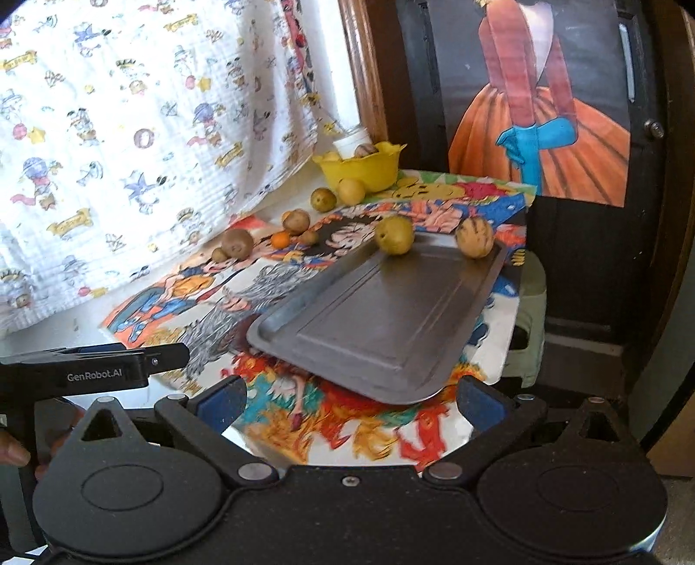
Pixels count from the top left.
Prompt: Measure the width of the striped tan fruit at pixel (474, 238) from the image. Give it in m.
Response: 0.050 m.

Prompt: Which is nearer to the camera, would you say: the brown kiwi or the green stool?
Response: The brown kiwi.

